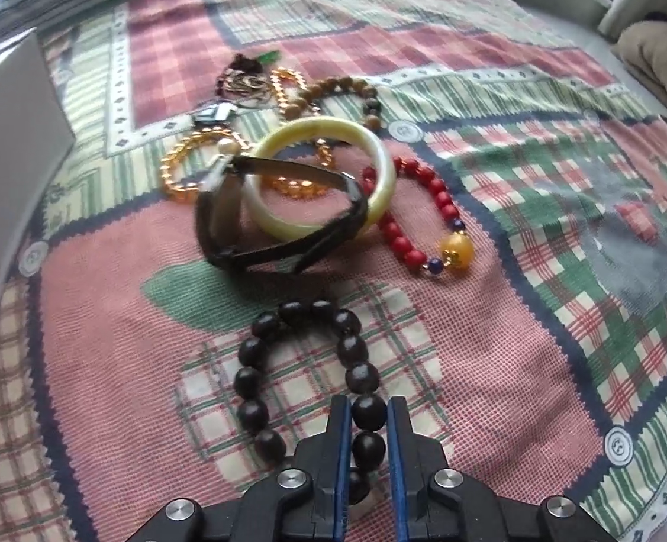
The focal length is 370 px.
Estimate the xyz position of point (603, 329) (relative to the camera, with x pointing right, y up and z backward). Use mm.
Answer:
(155, -30, -167)

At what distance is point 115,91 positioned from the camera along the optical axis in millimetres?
243

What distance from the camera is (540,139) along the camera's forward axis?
0.25 metres

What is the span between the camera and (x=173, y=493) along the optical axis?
115mm

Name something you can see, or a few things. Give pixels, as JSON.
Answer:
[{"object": "red bead bracelet", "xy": [428, 219]}, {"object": "dark brown bangle", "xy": [274, 219]}, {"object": "tan wooden bead bracelet", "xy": [345, 94]}, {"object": "pale yellow-green bangle", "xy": [383, 168]}]

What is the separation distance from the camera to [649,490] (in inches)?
4.55

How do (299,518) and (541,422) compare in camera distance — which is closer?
(299,518)

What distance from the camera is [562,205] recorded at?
21.1cm

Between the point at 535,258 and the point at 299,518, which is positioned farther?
the point at 535,258

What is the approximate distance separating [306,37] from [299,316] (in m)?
0.28

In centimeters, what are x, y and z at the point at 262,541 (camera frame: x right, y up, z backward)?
(-1.5, -5.1, -5.5)

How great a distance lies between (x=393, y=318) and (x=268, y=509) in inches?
4.28

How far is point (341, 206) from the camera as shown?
0.19 meters

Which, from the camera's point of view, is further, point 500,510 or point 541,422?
point 541,422

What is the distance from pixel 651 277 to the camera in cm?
19.2

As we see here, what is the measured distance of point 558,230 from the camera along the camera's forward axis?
0.658 feet

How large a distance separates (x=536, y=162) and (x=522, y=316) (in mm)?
138

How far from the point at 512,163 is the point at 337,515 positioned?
24.2 centimetres
